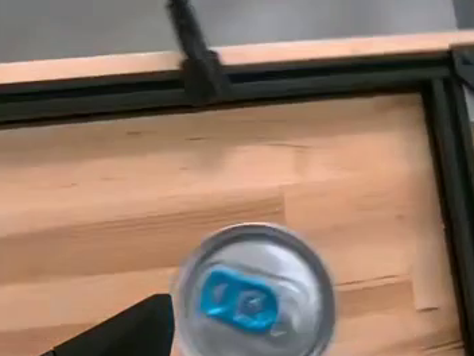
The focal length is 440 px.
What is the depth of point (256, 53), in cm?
28.4
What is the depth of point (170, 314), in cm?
10.2
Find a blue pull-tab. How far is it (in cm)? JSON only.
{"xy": [237, 298], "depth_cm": 13.5}
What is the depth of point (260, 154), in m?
0.280
